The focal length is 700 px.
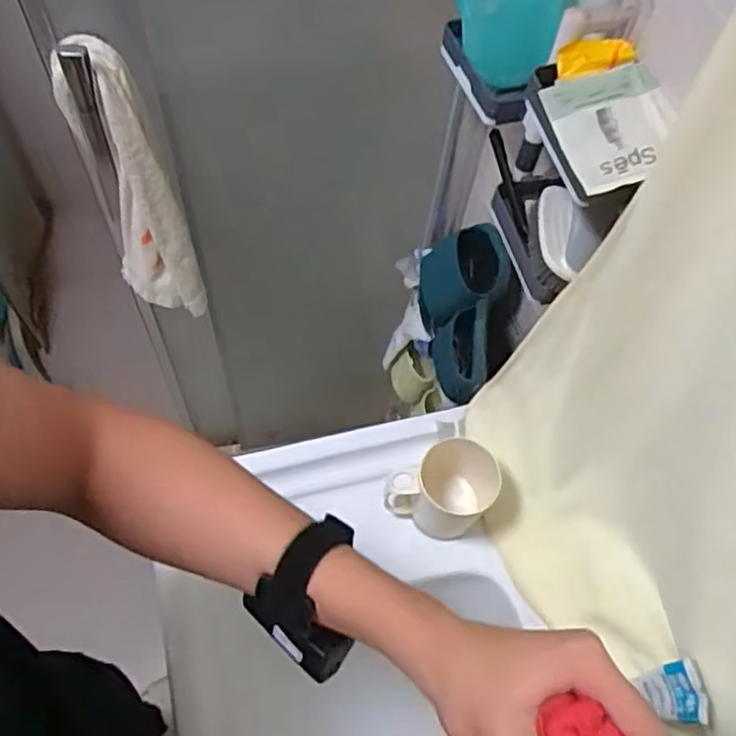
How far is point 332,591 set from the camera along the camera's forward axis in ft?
1.205

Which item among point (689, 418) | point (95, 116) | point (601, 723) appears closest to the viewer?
point (601, 723)

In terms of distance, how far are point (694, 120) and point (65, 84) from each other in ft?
1.958

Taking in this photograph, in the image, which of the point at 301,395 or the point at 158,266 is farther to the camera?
the point at 301,395

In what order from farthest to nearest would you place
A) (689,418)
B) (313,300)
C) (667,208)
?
1. (313,300)
2. (689,418)
3. (667,208)

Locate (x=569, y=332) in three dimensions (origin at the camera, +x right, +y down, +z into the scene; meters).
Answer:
(0.181, -0.032, 0.625)

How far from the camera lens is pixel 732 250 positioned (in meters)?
0.455

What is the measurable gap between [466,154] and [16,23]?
1.036 meters

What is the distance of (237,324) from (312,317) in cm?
14.9

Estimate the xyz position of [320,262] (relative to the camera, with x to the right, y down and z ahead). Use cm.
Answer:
(-8.7, -19.5, 128.0)

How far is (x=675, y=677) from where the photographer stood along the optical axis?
568 millimetres

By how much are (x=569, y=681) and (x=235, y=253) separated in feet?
3.485

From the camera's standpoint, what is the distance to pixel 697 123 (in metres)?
0.429

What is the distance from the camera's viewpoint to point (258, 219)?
1.202 m

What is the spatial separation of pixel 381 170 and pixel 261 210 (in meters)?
0.225

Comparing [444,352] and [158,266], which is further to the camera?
[444,352]

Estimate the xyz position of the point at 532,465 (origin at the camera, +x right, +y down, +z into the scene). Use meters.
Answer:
(0.172, 0.102, 0.728)

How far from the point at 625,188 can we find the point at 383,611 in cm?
34.2

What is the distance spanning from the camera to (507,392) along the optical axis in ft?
2.328

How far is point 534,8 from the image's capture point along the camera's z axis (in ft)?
2.044

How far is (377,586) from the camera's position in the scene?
0.366 m

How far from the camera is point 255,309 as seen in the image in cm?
135.2

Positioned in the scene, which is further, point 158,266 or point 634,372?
point 158,266
